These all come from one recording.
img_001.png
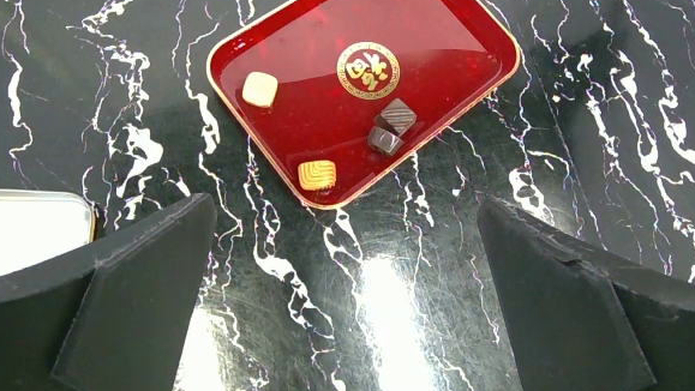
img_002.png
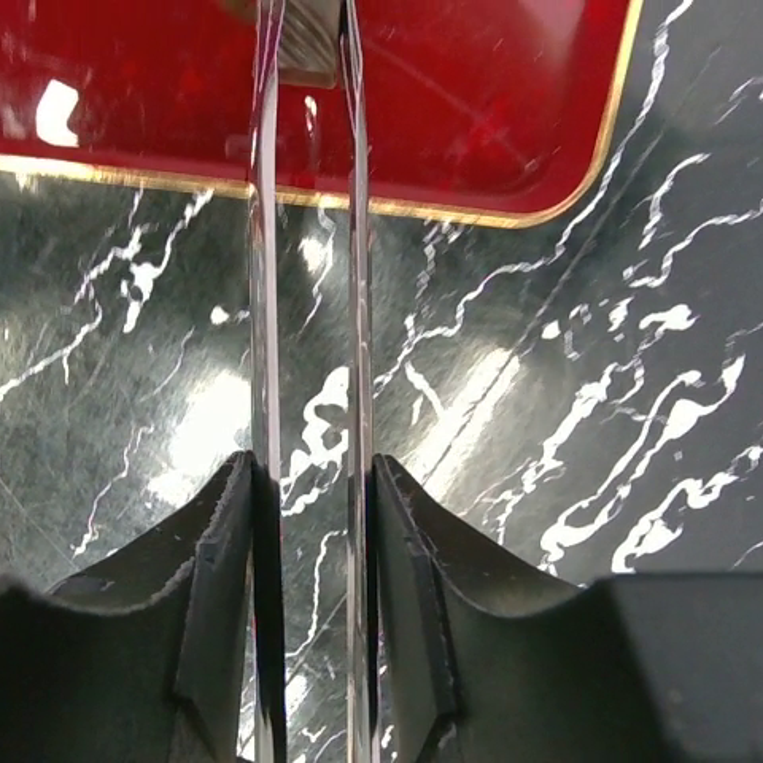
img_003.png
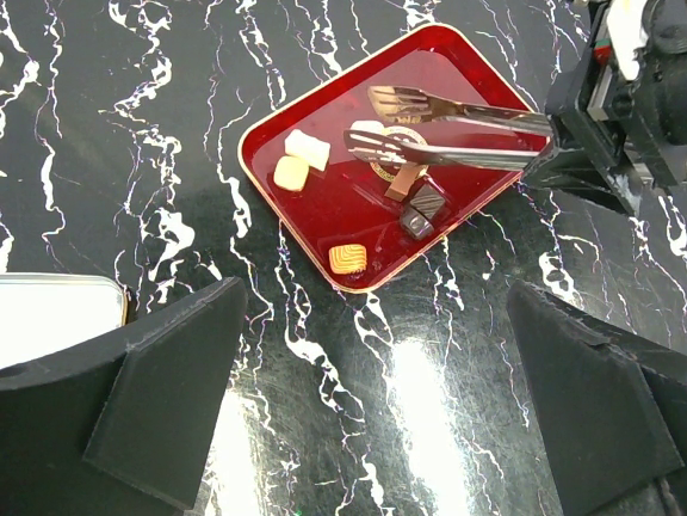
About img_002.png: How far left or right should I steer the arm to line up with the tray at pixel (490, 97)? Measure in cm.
6.4cm right
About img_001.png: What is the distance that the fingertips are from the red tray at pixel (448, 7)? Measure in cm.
34.0cm
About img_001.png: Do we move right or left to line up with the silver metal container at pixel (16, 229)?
left
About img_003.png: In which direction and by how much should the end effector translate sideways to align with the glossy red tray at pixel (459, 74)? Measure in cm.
7.3cm right
